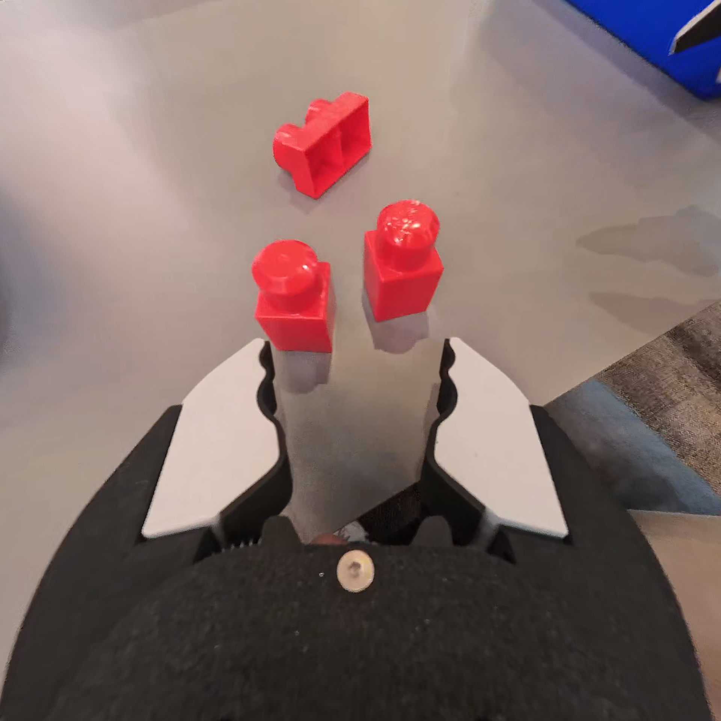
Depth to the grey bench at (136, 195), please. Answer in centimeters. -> Close to 21.1 centimetres.
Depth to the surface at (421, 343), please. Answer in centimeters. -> Close to 17.0 centimetres.
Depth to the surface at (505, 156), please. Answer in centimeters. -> Close to 22.1 centimetres.
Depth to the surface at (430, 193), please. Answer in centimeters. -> Close to 20.9 centimetres.
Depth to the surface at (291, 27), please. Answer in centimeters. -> Close to 28.3 centimetres.
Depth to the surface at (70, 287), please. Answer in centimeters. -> Close to 18.5 centimetres.
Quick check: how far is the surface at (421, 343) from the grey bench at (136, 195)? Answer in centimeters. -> Looks like 22.2 centimetres.
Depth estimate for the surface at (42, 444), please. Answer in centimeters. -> It's roughly 15.2 centimetres from the lens.
